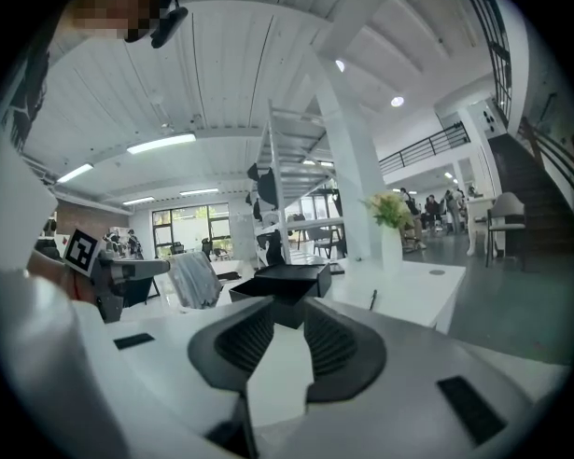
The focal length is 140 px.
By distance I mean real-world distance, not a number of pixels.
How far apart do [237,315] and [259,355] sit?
44 mm

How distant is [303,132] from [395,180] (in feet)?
21.373

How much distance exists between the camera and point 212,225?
14.418 feet

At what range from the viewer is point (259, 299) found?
0.319 ft

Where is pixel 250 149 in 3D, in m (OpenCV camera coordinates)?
(-0.841, -1.835, 2.912)

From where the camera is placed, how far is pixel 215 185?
157.61 inches

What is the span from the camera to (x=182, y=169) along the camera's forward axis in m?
2.977

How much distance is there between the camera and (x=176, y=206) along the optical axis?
13.459 feet

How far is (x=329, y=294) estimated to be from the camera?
41.2 cm

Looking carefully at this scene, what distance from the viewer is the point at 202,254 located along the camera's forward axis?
45.42 inches

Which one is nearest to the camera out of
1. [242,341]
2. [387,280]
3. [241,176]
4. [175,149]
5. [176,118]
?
[242,341]

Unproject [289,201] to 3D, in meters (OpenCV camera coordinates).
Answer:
(0.043, -0.441, 2.136)

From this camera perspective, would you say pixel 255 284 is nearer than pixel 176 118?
Yes

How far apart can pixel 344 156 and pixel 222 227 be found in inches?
177.29

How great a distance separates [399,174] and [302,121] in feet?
21.743

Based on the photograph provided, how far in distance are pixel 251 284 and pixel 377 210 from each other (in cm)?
51.2

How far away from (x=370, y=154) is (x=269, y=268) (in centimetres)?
96.9

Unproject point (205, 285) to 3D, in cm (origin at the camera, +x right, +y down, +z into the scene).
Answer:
(-67.8, 46.4, 103.4)

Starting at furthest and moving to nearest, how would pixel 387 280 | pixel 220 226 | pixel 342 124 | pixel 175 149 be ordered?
pixel 220 226, pixel 175 149, pixel 342 124, pixel 387 280

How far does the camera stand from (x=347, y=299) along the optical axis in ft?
1.182

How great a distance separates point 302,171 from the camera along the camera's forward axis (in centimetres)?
110.2

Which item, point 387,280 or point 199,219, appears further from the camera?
point 199,219

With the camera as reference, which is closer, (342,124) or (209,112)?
(342,124)
